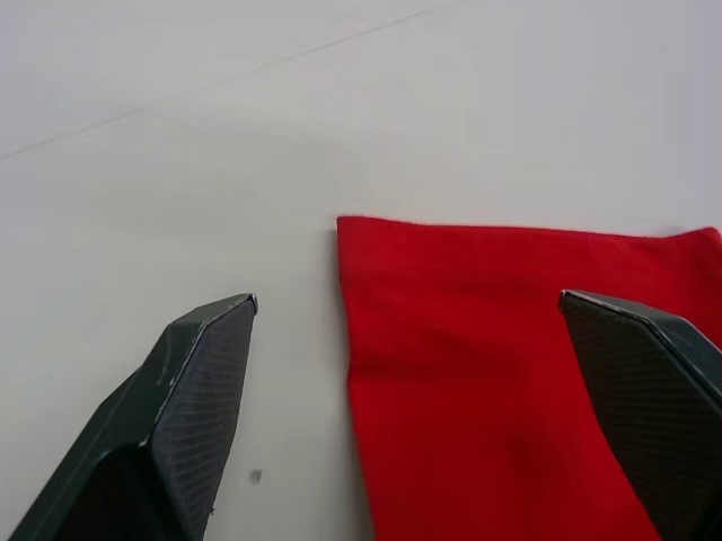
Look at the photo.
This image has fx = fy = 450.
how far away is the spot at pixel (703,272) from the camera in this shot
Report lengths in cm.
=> About 13cm
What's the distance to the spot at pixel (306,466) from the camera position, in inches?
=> About 4in
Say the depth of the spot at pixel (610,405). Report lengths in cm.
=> About 8cm
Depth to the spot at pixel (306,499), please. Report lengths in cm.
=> About 9cm
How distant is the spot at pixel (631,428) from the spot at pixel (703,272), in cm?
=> About 8cm
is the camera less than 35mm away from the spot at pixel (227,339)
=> Nope
